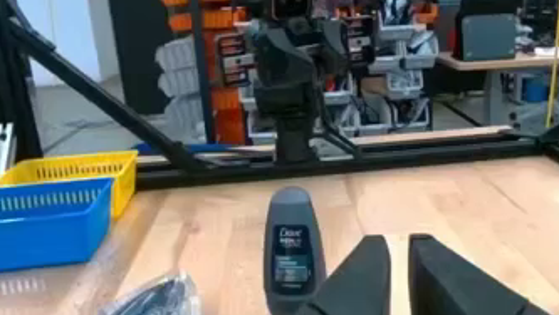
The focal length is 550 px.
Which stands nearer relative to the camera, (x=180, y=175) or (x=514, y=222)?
(x=514, y=222)

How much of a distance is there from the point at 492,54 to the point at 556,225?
6.111 feet

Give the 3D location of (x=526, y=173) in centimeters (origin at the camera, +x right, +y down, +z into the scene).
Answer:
(32.9, 2.1, 69.2)

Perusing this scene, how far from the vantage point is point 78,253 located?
1.844 ft

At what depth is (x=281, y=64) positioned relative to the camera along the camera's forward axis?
0.569m

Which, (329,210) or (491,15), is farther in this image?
(491,15)

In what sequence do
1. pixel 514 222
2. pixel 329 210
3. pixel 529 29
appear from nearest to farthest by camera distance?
pixel 514 222
pixel 329 210
pixel 529 29

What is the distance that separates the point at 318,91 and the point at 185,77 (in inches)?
89.54

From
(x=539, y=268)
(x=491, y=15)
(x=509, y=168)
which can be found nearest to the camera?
(x=539, y=268)

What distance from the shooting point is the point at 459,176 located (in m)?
0.702

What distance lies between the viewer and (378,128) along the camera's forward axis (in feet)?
7.707

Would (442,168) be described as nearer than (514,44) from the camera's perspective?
Yes

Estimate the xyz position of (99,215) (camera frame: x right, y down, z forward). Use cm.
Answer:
(-18.7, 6.1, 59.8)

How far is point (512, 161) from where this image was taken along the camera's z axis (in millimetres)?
741

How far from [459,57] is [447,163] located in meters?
1.632

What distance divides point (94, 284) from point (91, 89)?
314 millimetres

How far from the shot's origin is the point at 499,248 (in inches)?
19.78

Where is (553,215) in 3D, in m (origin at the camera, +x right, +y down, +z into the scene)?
(0.297, 0.063, 0.559)

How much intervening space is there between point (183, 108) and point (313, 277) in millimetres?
2655

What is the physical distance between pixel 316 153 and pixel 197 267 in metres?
0.293

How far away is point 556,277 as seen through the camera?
0.442 metres

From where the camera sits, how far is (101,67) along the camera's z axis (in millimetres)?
5095

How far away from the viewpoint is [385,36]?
223.2 cm
